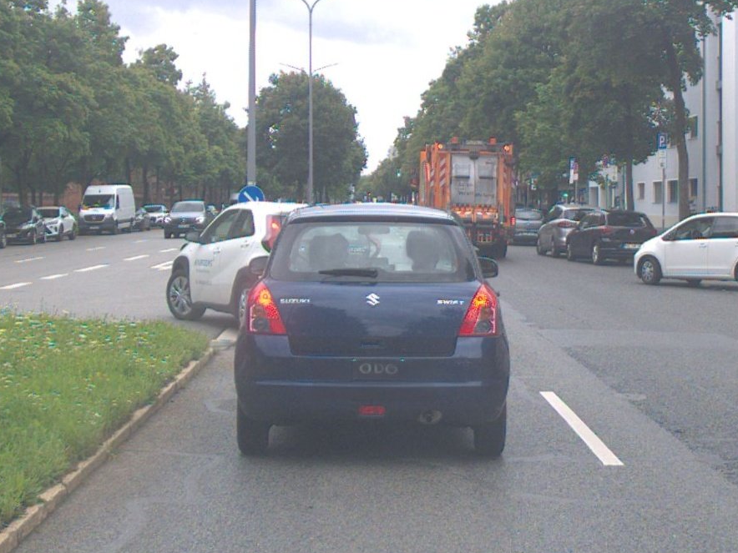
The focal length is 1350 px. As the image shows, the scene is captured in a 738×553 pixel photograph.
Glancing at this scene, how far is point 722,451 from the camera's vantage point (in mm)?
8574

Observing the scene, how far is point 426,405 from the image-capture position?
308 inches

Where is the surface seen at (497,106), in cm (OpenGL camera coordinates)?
(602, 757, -6245)

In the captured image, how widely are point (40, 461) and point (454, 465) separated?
2391 millimetres

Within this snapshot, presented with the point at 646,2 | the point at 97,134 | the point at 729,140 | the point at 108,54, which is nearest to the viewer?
the point at 646,2

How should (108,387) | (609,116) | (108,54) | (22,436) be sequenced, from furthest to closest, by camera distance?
1. (108,54)
2. (609,116)
3. (108,387)
4. (22,436)

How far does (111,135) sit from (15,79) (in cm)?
2104

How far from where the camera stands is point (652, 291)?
24878mm

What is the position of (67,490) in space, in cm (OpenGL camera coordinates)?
(-151, -102, -687)

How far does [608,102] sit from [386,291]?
35.3 meters

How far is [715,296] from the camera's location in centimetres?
2385

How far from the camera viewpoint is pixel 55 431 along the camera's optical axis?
7606mm

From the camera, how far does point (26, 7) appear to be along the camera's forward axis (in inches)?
2328

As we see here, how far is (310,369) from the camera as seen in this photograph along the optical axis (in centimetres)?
787

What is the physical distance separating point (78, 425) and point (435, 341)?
2.08 meters

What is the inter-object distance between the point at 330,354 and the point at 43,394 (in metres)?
1.94

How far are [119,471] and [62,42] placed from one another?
5659 cm

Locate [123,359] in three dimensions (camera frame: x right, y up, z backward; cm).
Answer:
(-184, -59, -1028)

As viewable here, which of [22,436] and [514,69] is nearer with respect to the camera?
[22,436]

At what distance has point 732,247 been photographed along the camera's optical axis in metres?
26.0

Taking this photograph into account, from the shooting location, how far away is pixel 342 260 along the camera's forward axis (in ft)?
29.9

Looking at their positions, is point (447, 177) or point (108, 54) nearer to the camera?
point (447, 177)

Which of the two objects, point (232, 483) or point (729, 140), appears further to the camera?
point (729, 140)
